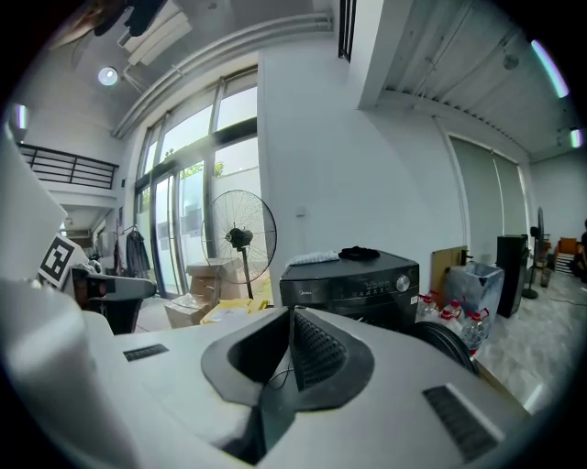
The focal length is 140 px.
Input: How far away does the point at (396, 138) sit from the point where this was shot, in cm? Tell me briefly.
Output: The camera sees the point at (396, 138) at a depth of 105.4 centimetres.
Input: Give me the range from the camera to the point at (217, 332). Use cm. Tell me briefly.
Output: From the viewpoint of this photo, the point at (217, 332) is 6.8 centimetres away.
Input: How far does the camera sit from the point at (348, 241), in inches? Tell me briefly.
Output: The distance between the lens and the point at (348, 241) is 47.2 inches.
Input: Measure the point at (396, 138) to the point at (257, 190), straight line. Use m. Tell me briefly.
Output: The point at (257, 190) lies at a distance from the point at (396, 138) of about 1.674 metres.
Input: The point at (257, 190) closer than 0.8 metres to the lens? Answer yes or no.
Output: No.
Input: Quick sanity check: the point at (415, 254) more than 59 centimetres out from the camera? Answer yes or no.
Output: Yes.
